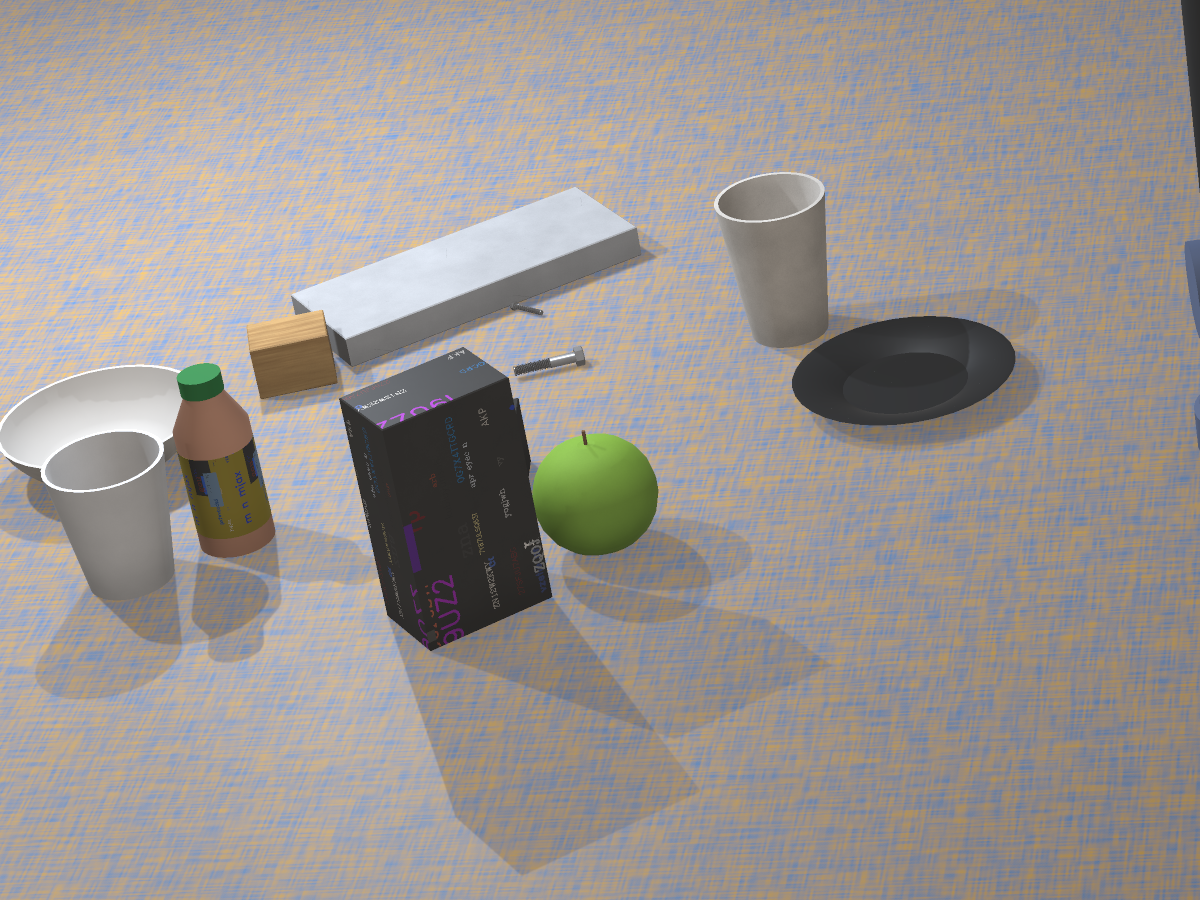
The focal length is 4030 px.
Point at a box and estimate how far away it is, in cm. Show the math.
Position in the image: (468, 274)
Endpoints: (327, 328), (620, 217)
Size in the image = √((620 − 327)² + (328 − 217)²) = 313 px
Real size ≈ 24.7 cm
Distance = focal length × real size / size in the image = 4030 × 24.7 / 313 = 318.0 cm
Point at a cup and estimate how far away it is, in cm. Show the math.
Position in the image: (115, 510)
Endpoints: (99, 432), (115, 599)
Size in the image = √((115 − 99)² + (599 − 432)²) = 168 px
Real size ≈ 11.6 cm
Distance = focal length × real size / size in the image = 4030 × 11.6 / 168 = 278.3 cm
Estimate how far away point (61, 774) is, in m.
2.548
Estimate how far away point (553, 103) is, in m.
3.339
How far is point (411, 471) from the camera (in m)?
2.548
